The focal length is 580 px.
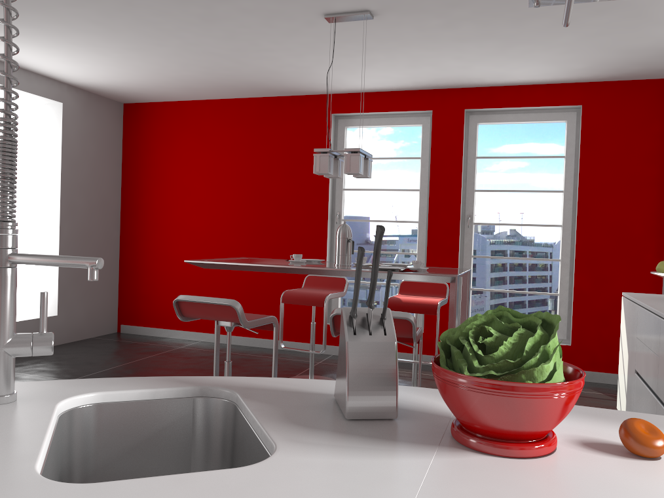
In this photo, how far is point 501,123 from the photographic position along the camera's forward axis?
5.38m

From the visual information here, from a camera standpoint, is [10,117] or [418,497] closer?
[418,497]

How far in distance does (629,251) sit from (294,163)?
126 inches

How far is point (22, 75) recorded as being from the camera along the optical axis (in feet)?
17.3

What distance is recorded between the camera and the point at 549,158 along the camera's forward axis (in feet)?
17.2

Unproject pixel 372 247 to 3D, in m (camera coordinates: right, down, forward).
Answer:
(0.41, -0.02, 5.79)

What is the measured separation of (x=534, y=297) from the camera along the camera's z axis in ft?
17.4

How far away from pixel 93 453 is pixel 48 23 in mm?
3896

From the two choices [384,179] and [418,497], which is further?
[384,179]

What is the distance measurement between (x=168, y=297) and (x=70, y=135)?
196 cm

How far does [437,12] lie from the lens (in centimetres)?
362

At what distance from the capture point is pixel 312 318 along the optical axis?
465cm

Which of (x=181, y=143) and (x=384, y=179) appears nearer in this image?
(x=384, y=179)

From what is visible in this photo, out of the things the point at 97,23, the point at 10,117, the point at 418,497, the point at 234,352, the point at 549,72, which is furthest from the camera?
the point at 234,352

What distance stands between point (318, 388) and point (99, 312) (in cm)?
578

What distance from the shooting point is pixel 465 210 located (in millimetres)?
5509

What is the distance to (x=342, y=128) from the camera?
587 centimetres

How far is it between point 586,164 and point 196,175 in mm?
3887

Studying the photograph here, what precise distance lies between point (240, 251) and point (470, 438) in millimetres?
5405

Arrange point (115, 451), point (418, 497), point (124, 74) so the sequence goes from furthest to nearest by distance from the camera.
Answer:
point (124, 74) → point (115, 451) → point (418, 497)

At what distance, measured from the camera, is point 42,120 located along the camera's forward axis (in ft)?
19.1

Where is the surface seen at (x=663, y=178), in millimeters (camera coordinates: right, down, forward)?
(2771, -589, 4859)

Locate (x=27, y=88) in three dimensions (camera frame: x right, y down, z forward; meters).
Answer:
(-2.79, -1.47, 5.33)
